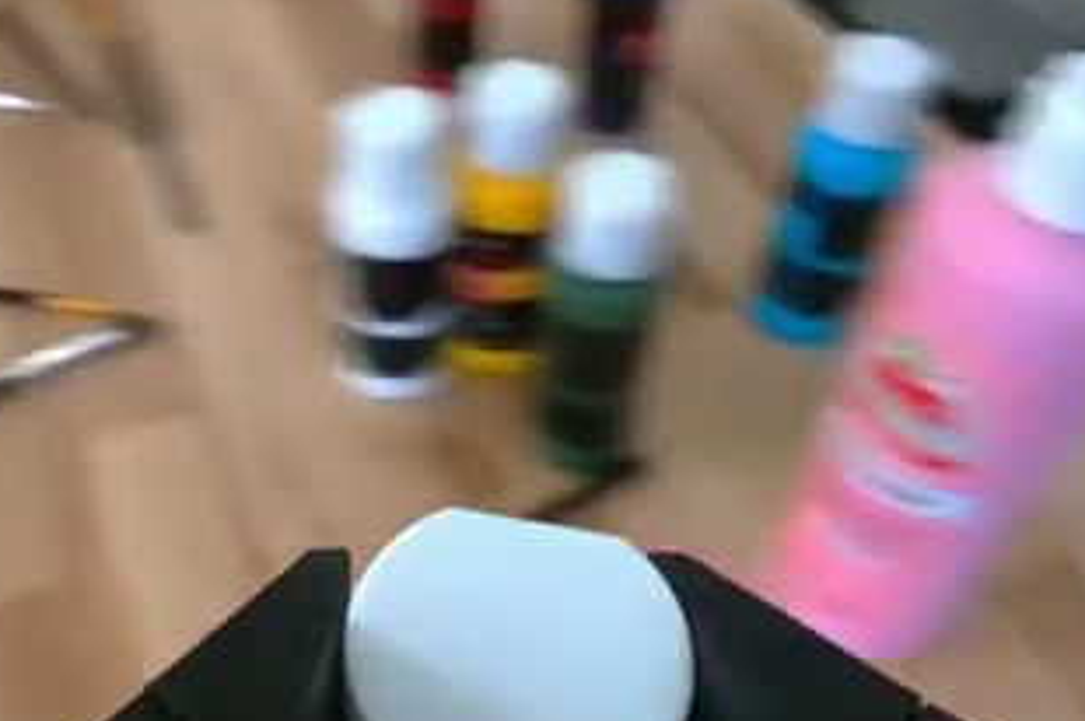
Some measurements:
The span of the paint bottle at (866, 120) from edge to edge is 2.7 centimetres.
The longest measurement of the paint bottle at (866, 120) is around 10.2 centimetres.
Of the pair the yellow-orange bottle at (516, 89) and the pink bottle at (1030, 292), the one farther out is the yellow-orange bottle.
